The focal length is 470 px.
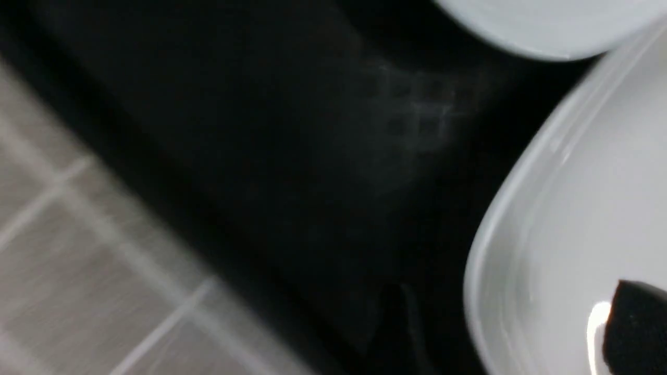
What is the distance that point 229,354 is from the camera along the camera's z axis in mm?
144

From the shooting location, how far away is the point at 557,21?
5.25 inches

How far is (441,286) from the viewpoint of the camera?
0.16m

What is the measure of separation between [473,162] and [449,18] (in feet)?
0.15

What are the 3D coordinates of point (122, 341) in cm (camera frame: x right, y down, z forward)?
(-6.4, 4.2, 13.8)

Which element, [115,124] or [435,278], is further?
[435,278]

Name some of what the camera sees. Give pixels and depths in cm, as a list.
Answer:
- plate [573,208]: 15.2 cm

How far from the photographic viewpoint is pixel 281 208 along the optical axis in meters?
0.14

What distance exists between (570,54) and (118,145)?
130mm

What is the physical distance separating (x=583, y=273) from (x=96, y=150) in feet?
0.50

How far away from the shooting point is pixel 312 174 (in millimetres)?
143

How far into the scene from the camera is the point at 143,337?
13.8cm

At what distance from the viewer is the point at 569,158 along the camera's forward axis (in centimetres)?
14.8

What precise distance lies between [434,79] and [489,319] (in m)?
0.08

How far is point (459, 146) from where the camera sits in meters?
0.15

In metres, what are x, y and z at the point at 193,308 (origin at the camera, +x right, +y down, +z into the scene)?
(-0.044, 0.033, 0.141)

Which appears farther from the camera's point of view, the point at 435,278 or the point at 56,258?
the point at 435,278
